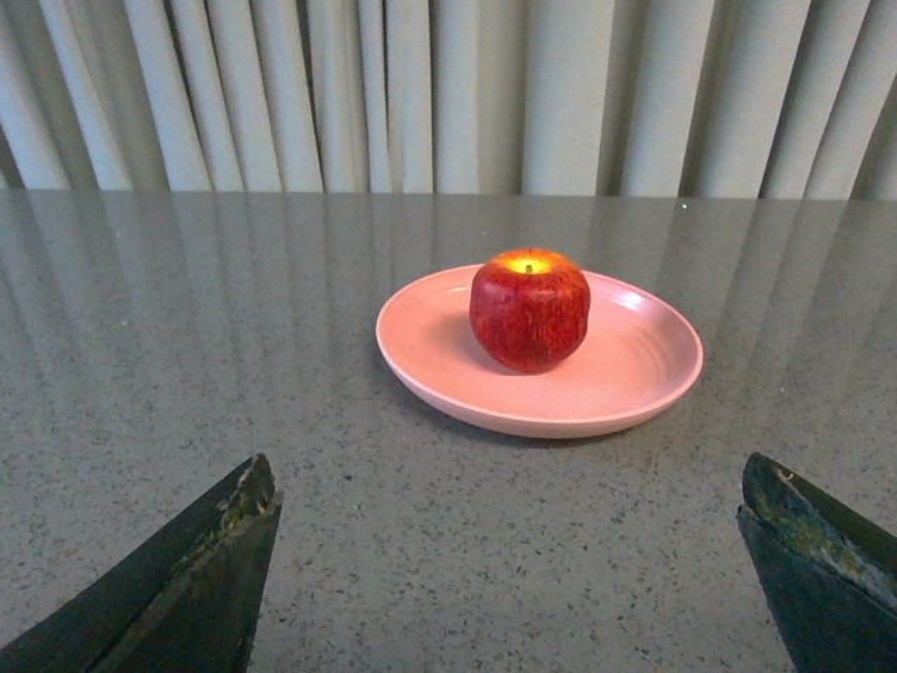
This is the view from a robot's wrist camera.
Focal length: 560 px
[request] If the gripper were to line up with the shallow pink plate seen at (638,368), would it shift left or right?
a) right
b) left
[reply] a) right
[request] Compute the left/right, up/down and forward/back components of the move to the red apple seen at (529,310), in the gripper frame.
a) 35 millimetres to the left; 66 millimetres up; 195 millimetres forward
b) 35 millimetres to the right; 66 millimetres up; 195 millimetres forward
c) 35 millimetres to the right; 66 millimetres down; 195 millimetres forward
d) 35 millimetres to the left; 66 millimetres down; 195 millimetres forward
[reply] c) 35 millimetres to the right; 66 millimetres down; 195 millimetres forward
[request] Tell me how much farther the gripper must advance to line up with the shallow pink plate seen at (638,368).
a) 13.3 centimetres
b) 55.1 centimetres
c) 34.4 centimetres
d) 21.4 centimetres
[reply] d) 21.4 centimetres
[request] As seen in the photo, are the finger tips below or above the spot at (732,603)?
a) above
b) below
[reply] a) above
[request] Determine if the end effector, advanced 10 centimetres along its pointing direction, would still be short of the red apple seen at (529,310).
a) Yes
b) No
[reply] a) Yes
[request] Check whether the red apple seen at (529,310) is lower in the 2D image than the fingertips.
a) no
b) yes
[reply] a) no
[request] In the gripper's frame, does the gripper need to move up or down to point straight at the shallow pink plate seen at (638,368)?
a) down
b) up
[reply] a) down
